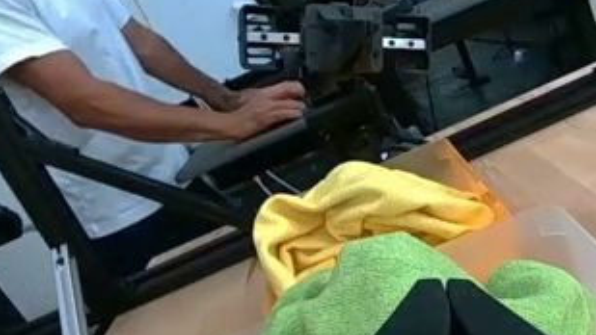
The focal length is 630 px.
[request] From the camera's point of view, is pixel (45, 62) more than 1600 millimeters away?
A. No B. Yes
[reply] A. No
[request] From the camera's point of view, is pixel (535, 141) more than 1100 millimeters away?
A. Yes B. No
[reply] B. No
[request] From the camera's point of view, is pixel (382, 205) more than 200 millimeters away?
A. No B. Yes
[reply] B. Yes
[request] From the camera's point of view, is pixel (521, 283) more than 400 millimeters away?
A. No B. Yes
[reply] A. No
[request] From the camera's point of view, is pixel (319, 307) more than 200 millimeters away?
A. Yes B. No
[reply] A. Yes
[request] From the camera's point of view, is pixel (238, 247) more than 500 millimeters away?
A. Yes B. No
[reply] A. Yes
